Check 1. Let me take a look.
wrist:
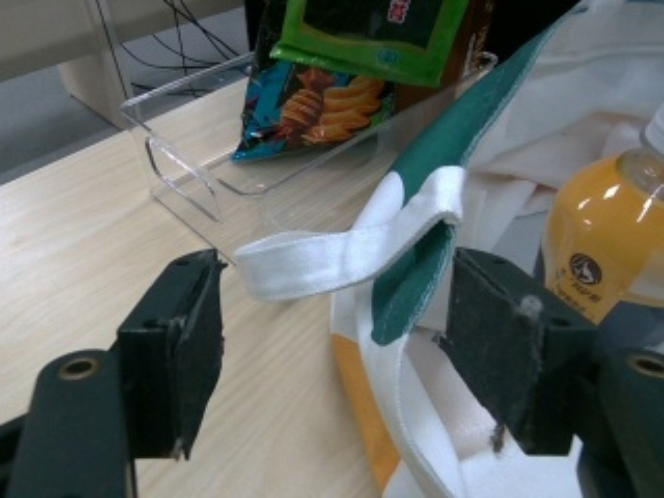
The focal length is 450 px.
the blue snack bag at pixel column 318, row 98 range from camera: 0.341 metres
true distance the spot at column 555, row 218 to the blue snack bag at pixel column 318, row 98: 0.222 metres
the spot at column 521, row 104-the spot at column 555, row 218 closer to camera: the spot at column 555, row 218
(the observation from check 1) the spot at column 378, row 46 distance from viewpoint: 0.293 metres
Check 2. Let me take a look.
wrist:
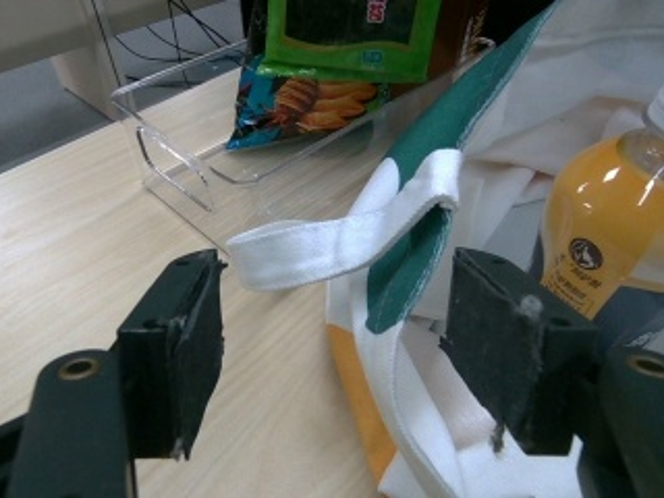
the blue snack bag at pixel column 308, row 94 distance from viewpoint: 0.339 metres
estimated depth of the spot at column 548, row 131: 0.309 metres
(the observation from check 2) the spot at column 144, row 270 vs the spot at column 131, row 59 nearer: the spot at column 144, row 270
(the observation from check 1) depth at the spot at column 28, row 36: 1.226 metres
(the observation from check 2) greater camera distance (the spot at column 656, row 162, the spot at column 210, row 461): the spot at column 210, row 461
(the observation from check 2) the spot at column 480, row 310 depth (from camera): 0.090 metres
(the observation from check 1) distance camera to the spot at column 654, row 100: 0.301 metres
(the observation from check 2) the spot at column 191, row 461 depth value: 0.209 metres
